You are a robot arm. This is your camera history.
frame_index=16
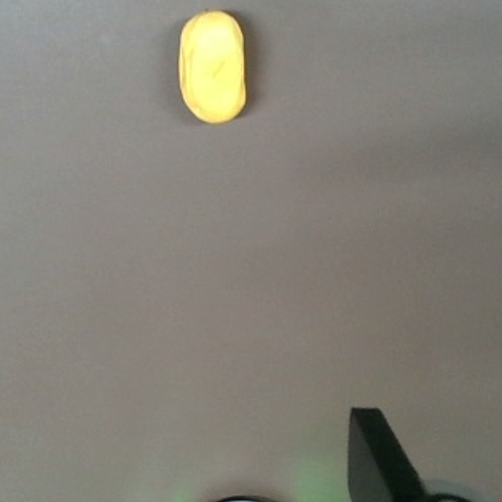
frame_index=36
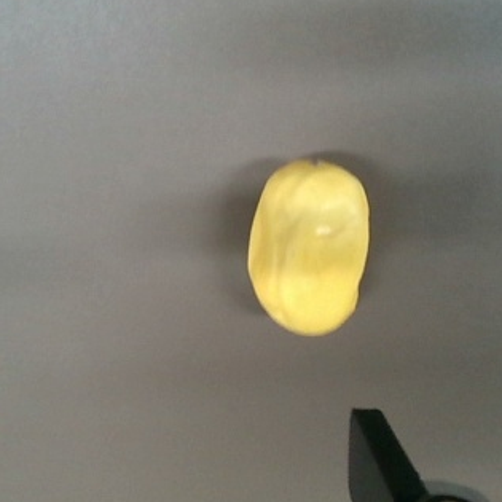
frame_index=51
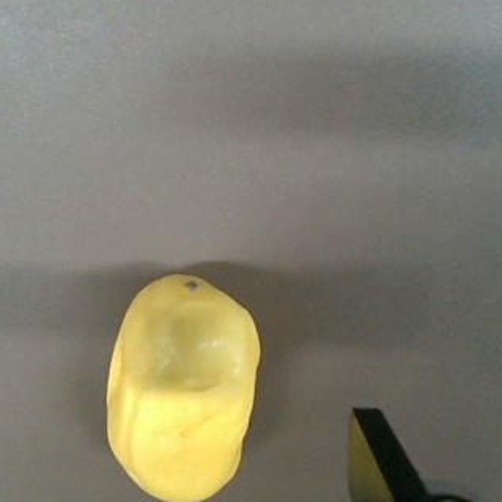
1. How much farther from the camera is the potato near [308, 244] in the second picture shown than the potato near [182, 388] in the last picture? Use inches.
2.9in
